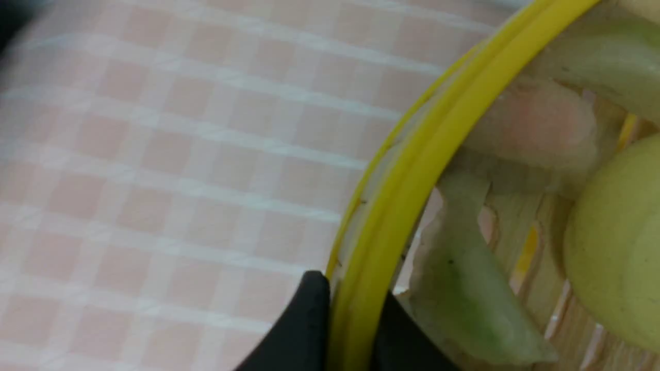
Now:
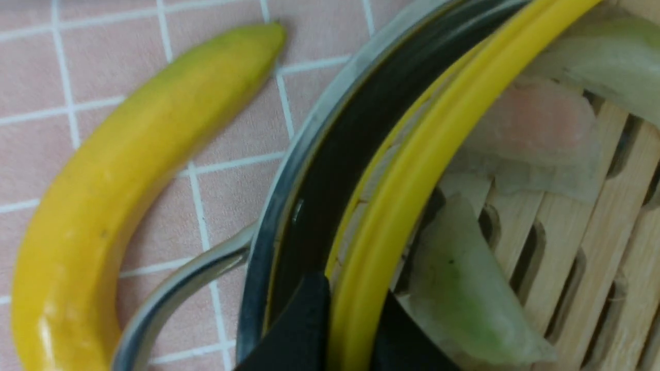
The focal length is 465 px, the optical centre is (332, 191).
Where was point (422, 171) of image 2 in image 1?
moved
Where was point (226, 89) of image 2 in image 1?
out of view
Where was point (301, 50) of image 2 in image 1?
out of view
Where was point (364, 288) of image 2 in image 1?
moved
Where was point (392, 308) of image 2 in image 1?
on the gripper
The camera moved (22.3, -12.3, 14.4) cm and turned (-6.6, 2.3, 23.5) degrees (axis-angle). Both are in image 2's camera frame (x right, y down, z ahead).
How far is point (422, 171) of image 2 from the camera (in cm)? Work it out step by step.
Match in image 1: it moved, so can't triangulate
Depth by eye ≈ 8.4 cm
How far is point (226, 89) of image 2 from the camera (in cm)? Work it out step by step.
Match in image 1: out of view, so can't triangulate
Depth by eye ≈ 16.4 cm
